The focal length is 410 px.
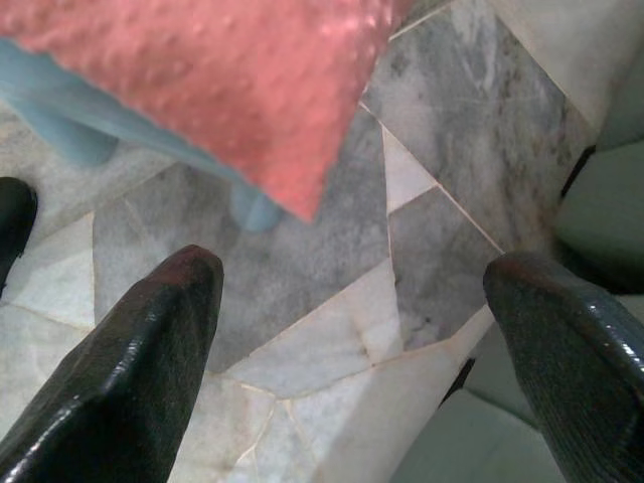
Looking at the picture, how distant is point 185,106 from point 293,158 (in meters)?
0.08

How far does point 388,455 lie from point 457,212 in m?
0.43

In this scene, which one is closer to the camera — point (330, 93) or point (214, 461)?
point (330, 93)

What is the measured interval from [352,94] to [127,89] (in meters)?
0.15

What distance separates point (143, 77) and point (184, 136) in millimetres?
45

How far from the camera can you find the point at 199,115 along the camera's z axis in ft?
0.91

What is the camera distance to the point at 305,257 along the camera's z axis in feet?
2.17

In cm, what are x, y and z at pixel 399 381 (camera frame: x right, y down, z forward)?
(12.8, 24.1, 69.9)

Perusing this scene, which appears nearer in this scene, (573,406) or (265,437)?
(573,406)

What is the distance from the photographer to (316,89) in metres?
0.28

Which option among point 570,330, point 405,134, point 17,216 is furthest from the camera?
point 405,134

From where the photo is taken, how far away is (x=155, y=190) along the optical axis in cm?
61.6

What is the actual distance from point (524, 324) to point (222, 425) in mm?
647

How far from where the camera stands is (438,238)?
70.7 cm

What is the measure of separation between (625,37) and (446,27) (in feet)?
1.30

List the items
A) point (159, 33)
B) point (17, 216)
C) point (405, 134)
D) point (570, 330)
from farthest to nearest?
point (405, 134) > point (17, 216) > point (159, 33) > point (570, 330)

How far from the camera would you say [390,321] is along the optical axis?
69.3cm

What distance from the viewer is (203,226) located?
0.63 m

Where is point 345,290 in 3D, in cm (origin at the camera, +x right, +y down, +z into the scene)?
(3.4, 8.2, 67.7)

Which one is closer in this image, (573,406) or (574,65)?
(573,406)

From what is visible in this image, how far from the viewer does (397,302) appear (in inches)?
27.35

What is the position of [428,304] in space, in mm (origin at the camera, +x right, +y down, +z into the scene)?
(178, 110, 707)

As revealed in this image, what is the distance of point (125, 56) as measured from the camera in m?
0.26
